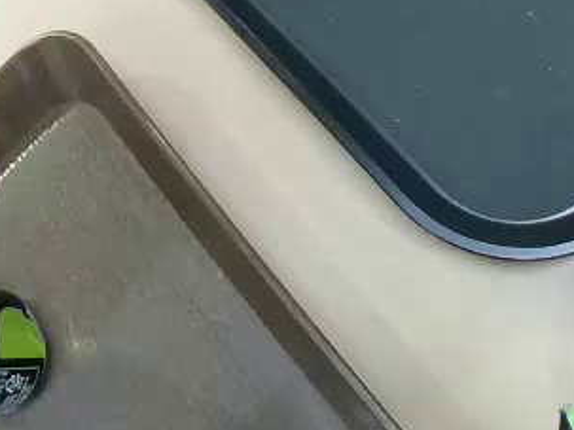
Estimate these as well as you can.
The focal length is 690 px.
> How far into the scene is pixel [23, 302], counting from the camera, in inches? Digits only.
10.7
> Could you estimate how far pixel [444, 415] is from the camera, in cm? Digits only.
23.0
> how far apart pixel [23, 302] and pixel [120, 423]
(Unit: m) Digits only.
0.065
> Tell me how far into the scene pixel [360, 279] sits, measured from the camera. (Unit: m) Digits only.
0.245
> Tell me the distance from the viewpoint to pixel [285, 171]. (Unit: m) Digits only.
0.258
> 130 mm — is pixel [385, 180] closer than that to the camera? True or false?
false
